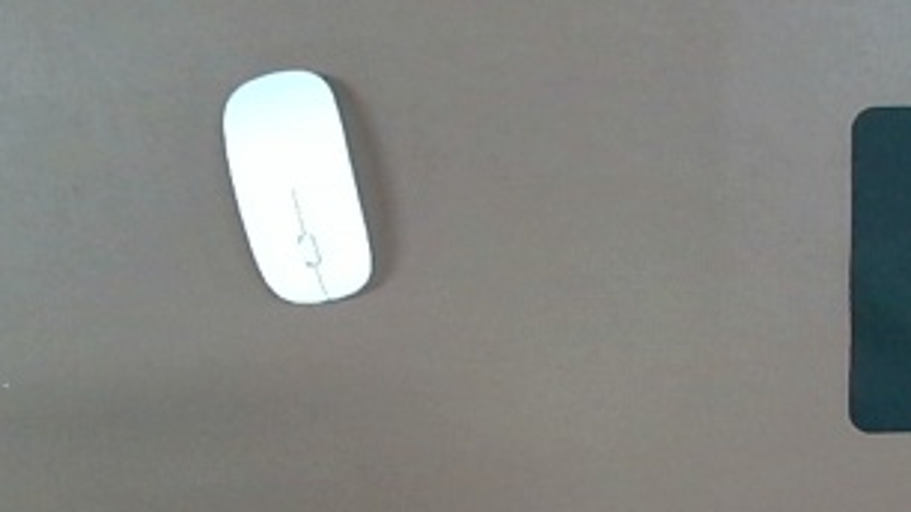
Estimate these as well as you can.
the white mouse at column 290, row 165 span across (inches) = 2
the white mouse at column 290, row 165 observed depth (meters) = 0.56
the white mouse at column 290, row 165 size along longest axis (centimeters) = 11
